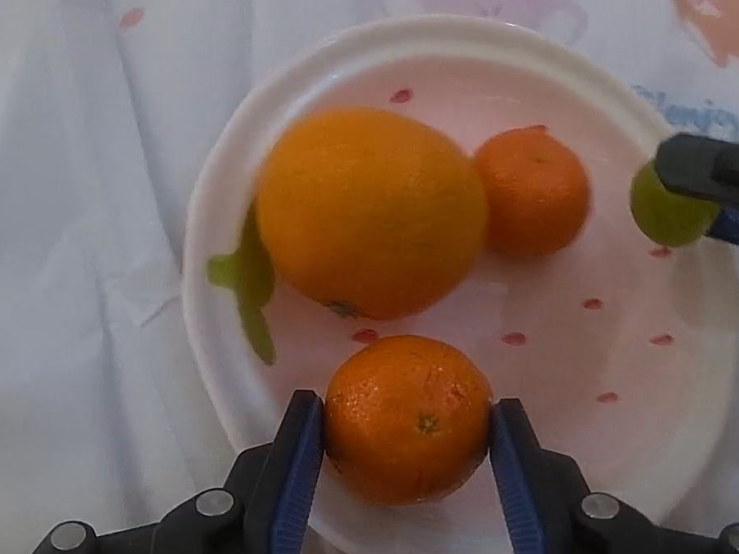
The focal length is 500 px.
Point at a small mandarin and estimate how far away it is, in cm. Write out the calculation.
Location: (531, 204)
Edges: (524, 127), (546, 256)
Size in pixels = √((546 - 524)² + (256 - 127)²) = 131 px
True size ≈ 4.4 cm
Distance = focal length × true size / size in pixels = 500 × 4.4 / 131 = 16.8 cm
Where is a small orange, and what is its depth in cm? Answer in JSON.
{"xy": [408, 436], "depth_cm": 10.7}
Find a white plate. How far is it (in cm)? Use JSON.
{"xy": [401, 32], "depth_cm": 17.1}
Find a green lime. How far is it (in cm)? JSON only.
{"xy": [653, 217], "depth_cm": 14.5}
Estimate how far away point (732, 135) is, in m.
0.215
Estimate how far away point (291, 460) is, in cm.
8.9
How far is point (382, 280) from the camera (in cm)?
12.3
